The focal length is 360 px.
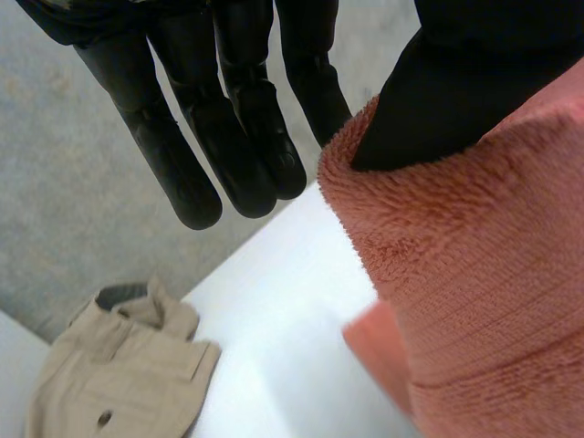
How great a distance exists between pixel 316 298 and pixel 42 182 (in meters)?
0.484

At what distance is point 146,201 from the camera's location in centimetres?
64.3

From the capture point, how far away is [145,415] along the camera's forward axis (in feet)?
1.266

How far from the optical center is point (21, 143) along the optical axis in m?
0.556

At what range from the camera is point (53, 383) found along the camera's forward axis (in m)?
0.437

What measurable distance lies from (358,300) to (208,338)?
0.247m

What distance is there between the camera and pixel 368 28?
2.439 feet

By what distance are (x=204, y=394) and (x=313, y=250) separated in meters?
0.238

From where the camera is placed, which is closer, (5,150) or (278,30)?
(5,150)

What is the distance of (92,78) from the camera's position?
1.886 ft

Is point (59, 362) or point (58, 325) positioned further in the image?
point (58, 325)

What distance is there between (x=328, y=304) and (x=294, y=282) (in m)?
0.091

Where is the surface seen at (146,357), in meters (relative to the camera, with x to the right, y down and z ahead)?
(-0.190, 0.175, 0.462)

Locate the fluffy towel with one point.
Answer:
(474, 275)

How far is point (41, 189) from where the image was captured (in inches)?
22.74

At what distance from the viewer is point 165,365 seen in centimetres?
44.8

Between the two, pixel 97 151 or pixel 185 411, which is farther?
pixel 97 151

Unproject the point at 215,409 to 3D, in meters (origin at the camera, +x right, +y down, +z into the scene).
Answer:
(-0.084, 0.205, 0.390)
